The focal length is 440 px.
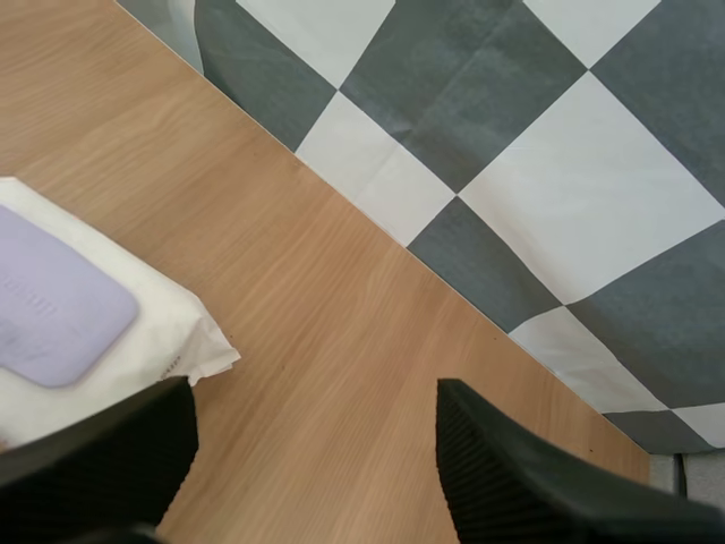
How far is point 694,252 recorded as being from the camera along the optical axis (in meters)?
0.358

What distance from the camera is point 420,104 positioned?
15.99 inches

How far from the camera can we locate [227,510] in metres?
0.294

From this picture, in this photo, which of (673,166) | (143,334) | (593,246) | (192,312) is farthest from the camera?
(593,246)

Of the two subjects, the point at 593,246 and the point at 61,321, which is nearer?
the point at 61,321

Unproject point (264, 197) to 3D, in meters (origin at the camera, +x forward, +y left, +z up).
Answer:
(0.423, 0.097, 0.076)

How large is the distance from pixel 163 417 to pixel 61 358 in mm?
173

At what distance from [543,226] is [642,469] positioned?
340 millimetres

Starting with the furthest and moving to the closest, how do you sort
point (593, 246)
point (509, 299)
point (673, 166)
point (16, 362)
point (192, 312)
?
point (509, 299)
point (593, 246)
point (673, 166)
point (192, 312)
point (16, 362)

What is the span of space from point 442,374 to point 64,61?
1.467 ft

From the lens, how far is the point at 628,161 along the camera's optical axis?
1.148 feet

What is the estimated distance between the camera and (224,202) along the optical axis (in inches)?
15.75

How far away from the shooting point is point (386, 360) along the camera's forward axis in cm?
41.0

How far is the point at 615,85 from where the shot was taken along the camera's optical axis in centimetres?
32.9

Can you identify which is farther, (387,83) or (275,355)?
(387,83)

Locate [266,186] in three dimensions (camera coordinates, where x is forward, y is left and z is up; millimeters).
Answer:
(431, 97, 88)

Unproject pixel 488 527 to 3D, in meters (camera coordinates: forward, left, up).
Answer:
(0.079, -0.022, -0.046)

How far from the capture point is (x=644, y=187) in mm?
354

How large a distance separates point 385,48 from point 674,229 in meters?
0.290

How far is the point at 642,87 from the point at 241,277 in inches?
13.58

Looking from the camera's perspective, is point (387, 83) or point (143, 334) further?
point (387, 83)

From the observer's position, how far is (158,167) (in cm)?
38.2

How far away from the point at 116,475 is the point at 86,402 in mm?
184
